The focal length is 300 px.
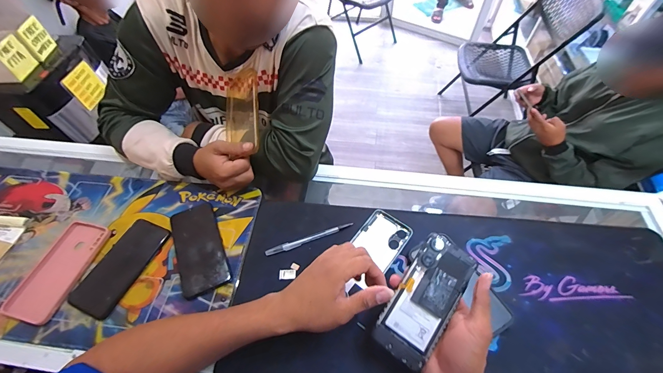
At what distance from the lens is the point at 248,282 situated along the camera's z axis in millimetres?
477

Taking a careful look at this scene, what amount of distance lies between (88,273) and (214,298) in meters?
0.21

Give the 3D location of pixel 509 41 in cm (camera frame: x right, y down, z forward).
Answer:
(113.8, -92.3, 192.1)

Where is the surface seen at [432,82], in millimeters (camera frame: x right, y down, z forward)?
(843, -866, 2509)

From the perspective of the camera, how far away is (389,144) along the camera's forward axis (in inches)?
82.46

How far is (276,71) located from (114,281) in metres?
0.43

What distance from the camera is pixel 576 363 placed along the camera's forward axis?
411 mm

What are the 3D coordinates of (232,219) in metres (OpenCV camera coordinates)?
(-0.178, 0.059, 0.543)

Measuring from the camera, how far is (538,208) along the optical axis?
728mm

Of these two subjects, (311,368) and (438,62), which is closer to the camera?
(311,368)

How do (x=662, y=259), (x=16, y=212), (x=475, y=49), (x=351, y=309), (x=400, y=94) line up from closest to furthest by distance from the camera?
(x=351, y=309) < (x=662, y=259) < (x=16, y=212) < (x=475, y=49) < (x=400, y=94)

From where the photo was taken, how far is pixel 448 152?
4.853 feet

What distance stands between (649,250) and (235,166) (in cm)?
70.2

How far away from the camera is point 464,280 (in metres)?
0.40

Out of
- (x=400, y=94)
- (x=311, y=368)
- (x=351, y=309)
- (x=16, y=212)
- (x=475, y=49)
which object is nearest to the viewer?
(x=351, y=309)

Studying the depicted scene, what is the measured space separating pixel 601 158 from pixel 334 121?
152.0 centimetres

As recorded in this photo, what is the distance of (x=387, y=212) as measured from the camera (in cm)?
54.9

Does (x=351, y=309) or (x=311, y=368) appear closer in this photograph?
(x=351, y=309)

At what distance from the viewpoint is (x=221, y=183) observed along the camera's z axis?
0.53m

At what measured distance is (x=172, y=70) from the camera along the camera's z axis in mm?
584

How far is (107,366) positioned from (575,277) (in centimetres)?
64.9

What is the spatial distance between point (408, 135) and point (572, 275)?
174.4 centimetres

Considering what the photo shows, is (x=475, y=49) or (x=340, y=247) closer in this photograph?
(x=340, y=247)
